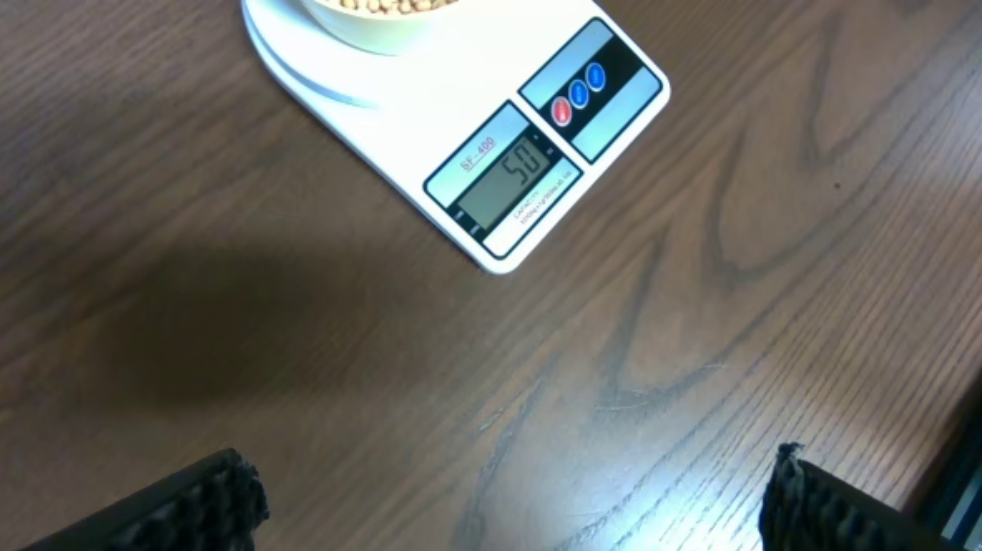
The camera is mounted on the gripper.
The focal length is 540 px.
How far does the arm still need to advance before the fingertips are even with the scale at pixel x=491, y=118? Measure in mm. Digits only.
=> 221
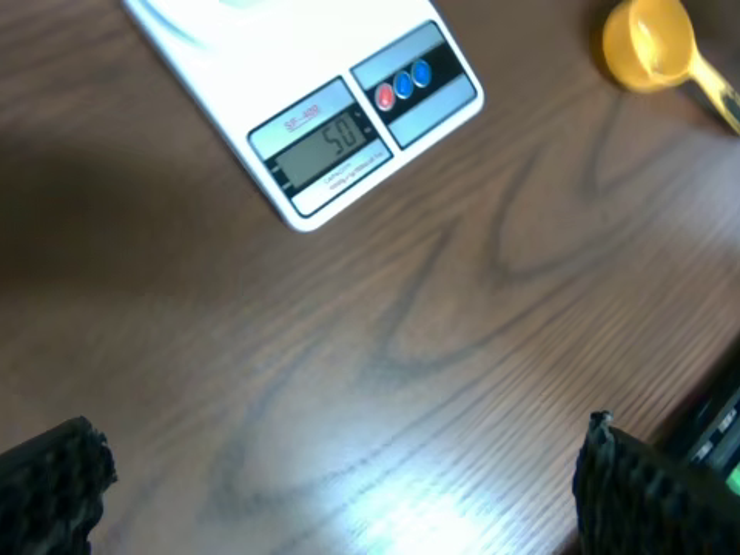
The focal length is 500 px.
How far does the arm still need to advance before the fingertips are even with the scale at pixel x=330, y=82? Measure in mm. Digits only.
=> 230
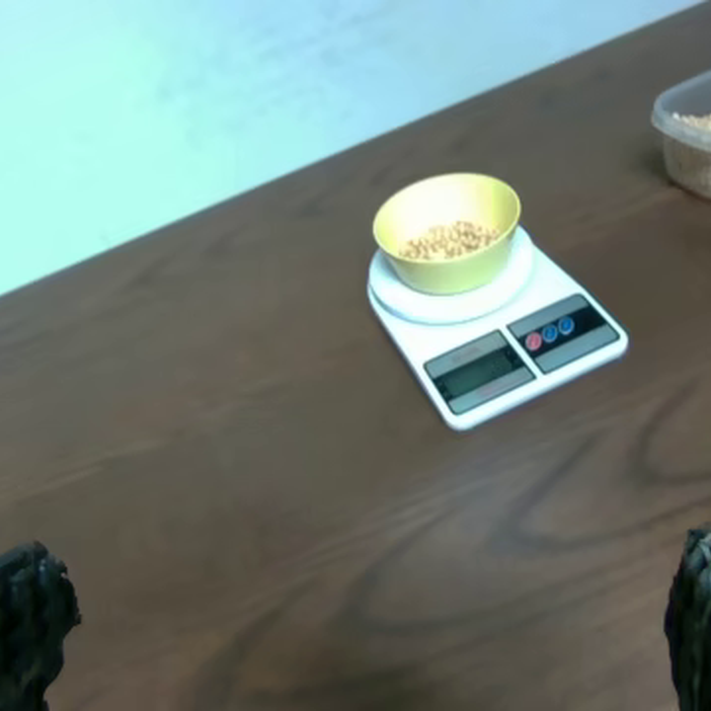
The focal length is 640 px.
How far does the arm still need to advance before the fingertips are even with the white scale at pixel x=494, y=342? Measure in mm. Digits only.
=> 379
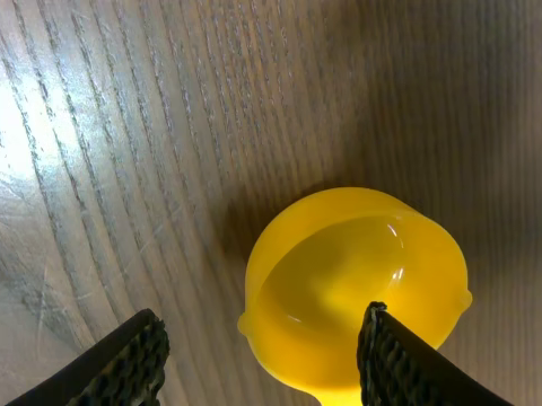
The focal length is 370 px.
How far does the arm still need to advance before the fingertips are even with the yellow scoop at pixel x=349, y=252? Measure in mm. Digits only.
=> 34
